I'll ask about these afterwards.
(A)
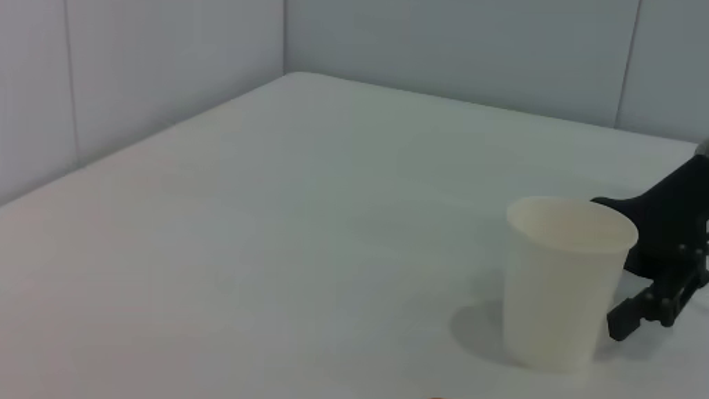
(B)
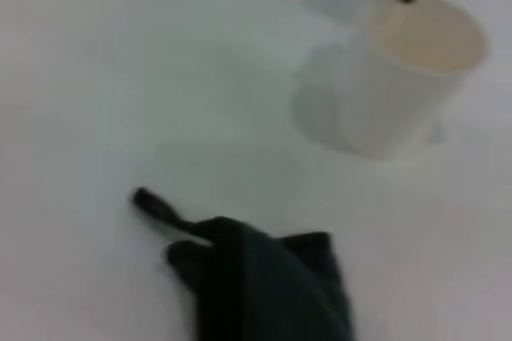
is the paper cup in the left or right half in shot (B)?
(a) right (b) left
a
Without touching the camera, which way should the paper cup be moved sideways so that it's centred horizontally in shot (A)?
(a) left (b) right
a
